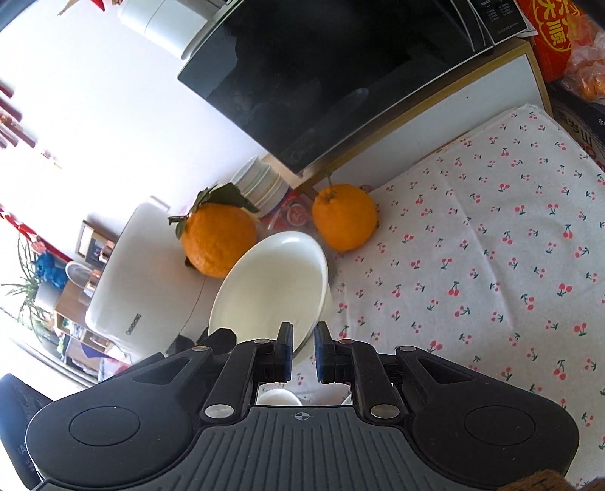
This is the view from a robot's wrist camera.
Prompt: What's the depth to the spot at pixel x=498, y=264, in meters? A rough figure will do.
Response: 0.25 m

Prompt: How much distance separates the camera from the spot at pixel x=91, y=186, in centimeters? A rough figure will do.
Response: 81 cm

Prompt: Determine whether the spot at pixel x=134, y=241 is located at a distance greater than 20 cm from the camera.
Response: Yes

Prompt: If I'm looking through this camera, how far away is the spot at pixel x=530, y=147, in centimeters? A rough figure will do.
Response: 27 cm

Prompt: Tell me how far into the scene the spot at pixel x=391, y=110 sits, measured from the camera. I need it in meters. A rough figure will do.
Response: 0.39 m

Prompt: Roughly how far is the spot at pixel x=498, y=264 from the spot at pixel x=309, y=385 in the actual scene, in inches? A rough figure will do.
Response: 11 in

